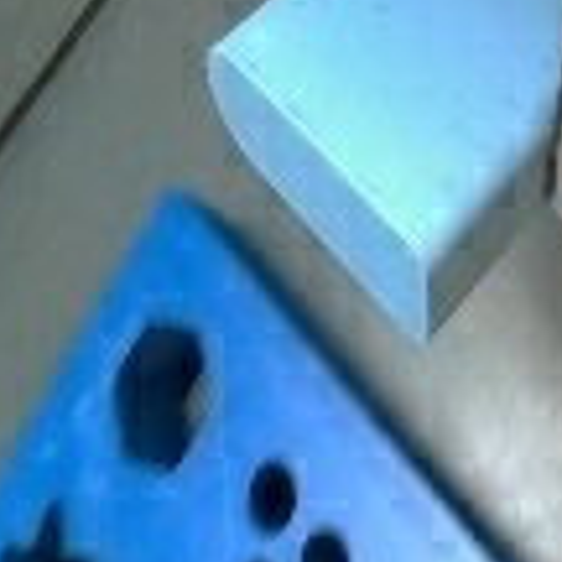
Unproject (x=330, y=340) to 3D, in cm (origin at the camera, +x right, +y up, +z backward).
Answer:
(2.1, -1.8, -34.0)

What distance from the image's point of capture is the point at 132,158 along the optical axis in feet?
1.317

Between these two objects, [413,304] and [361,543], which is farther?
[361,543]

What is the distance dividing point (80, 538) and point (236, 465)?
0.216ft

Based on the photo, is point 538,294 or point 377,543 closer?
point 377,543

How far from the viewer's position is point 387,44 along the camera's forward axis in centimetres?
13.7

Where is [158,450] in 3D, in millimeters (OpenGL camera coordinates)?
(-46, -49, -334)

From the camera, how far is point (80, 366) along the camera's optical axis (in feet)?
1.088

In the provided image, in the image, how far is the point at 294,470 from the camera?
286 mm

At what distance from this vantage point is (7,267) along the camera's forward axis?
1.390 ft

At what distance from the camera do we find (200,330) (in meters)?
0.311

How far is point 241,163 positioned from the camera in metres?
0.374

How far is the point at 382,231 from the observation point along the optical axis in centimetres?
12.5

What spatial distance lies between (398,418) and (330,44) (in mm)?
201

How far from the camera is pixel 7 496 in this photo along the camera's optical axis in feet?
1.107

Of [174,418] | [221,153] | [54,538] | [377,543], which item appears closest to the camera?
[377,543]

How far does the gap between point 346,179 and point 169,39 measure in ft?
0.962

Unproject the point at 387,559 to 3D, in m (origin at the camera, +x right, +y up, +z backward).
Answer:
(0.035, -0.067, -0.266)

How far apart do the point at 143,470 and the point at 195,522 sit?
0.087ft

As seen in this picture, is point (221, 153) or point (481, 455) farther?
point (221, 153)

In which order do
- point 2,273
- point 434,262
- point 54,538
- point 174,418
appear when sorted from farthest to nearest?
point 2,273 → point 174,418 → point 54,538 → point 434,262

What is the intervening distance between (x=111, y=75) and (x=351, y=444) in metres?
0.210

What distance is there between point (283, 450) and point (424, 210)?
0.175 meters
